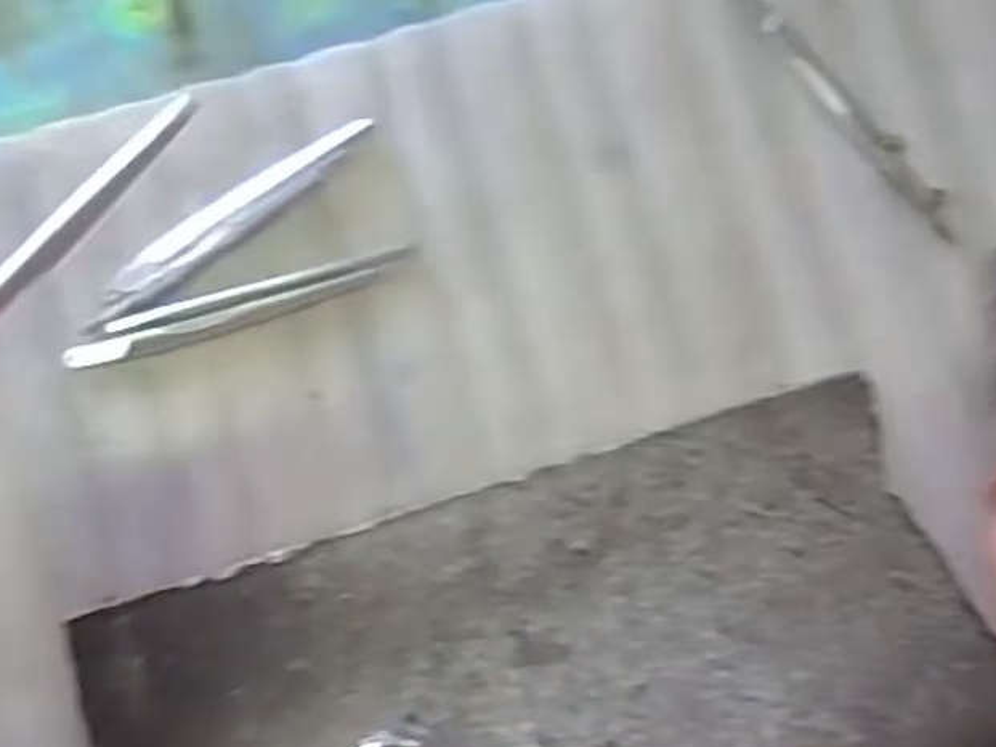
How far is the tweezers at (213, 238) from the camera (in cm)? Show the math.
Opposite edges: (86, 328), (372, 120)
Actual span across the line of sight ≈ 11.6 cm
Span in pixels = √((372 - 86)² + (328 - 120)²) = 354 px
Focal length ≈ 1110 px
Distance = focal length × actual span / span in pixels = 1110 × 11.6 / 354 = 36.4 cm
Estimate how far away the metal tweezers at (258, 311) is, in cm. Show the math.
Opposite edges: (62, 359), (414, 256)
Actual span across the line of sight ≈ 12.1 cm
Span in pixels = √((414 - 62)² + (359 - 256)²) = 367 px
Distance = focal length × actual span / span in pixels = 1110 × 12.1 / 367 = 36.6 cm
